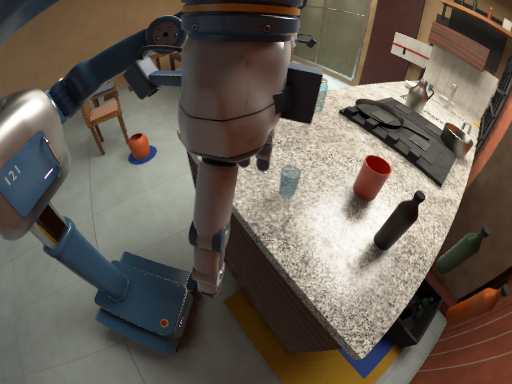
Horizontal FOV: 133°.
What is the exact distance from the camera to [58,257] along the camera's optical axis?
21.95 inches

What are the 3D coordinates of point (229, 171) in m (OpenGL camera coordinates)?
(-0.014, 0.011, -0.113)

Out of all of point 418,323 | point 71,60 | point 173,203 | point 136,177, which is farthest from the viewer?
point 71,60

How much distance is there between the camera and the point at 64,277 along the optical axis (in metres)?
1.232

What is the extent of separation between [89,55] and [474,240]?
5749mm

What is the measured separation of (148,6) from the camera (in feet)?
10.127

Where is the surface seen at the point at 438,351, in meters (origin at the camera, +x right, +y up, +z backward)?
(1.296, -1.132, -0.870)

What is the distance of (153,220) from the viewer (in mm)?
1693

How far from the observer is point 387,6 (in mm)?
2416

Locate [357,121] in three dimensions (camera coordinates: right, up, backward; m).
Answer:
(0.540, 0.375, -1.043)

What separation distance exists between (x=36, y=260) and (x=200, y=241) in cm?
241.9

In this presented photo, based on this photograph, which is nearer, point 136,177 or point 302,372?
point 302,372

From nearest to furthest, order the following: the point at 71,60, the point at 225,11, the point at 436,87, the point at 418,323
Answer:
the point at 225,11 < the point at 418,323 < the point at 436,87 < the point at 71,60

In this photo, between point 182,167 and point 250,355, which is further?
point 182,167

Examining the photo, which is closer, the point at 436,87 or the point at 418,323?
the point at 418,323

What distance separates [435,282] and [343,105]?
153.2 cm

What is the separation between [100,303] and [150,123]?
2.471 metres

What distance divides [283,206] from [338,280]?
276mm

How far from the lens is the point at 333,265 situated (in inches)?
21.25

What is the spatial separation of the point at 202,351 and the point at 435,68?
13.491ft

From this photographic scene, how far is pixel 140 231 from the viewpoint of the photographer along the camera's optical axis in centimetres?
161.2

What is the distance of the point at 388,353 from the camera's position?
100.2 cm

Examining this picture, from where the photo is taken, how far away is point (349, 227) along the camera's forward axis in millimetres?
623
